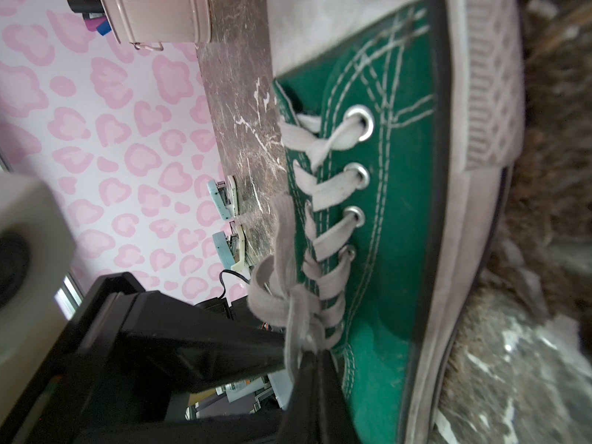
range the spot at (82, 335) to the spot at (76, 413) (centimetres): 3.5
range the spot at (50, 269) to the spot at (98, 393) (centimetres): 5.2
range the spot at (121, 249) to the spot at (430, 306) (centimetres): 76.5
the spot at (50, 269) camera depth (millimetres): 68
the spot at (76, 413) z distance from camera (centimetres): 8.6
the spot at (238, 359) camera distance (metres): 0.130
